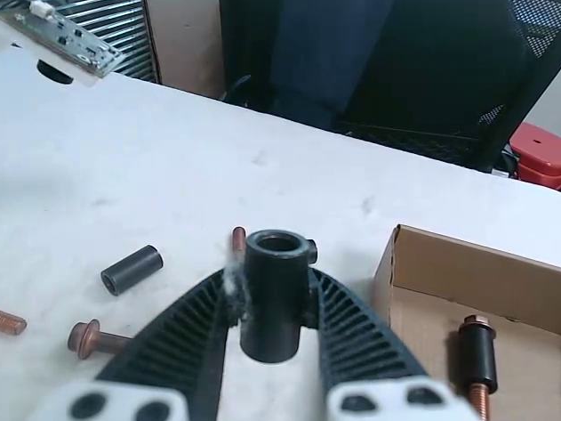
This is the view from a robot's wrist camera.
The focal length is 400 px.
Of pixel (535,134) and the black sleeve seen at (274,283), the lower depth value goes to the black sleeve seen at (274,283).
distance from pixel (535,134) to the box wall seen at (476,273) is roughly 1417 millimeters
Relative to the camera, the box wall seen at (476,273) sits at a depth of 265 millimeters.
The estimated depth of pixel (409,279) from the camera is 282 millimeters.
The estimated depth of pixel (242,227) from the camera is 307 millimeters.
